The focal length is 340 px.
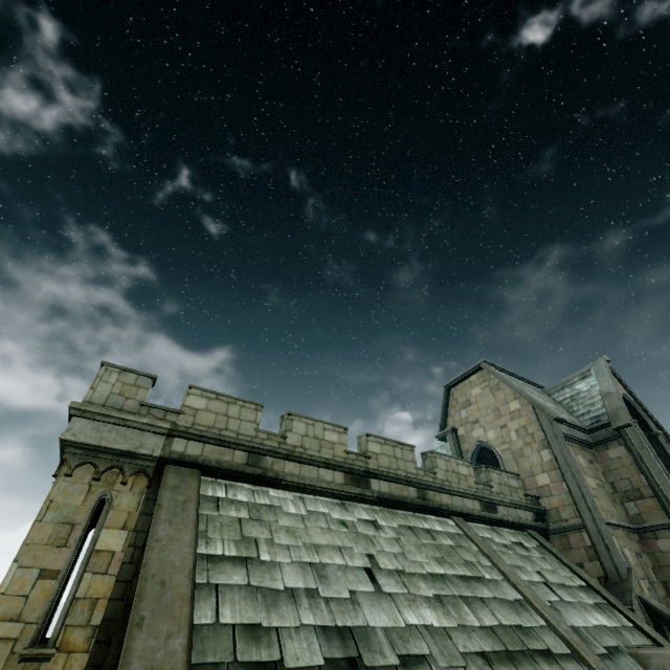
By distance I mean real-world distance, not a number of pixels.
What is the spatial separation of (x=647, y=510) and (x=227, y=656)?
16956 millimetres

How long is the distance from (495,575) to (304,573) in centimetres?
617

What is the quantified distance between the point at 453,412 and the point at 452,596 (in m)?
13.4

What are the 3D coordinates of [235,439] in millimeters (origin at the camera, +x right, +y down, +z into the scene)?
(-2681, 2794, 8984)

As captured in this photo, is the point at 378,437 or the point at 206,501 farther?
the point at 378,437

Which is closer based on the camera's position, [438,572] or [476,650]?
[476,650]

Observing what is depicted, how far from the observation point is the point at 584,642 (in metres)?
8.21

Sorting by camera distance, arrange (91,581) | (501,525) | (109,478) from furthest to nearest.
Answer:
1. (501,525)
2. (109,478)
3. (91,581)

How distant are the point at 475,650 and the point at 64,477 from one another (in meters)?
9.08

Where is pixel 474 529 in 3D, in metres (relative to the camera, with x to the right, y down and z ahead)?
(4.87, 6.76, 11.66)

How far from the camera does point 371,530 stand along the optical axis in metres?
9.09

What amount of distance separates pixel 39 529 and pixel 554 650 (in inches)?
439

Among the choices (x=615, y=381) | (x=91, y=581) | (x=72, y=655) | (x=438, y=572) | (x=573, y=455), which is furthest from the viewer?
(x=615, y=381)

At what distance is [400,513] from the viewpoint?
1062 centimetres

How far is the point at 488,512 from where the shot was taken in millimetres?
12547

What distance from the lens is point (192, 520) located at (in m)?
6.68

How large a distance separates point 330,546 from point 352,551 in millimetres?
584

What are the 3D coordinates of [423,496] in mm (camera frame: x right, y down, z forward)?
(3002, 5488, 11367)

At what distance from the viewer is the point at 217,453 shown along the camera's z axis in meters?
8.66

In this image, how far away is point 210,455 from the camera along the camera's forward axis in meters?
8.55

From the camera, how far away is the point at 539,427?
15.7 m

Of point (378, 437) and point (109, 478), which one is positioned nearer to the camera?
point (109, 478)

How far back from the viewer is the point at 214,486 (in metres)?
8.18
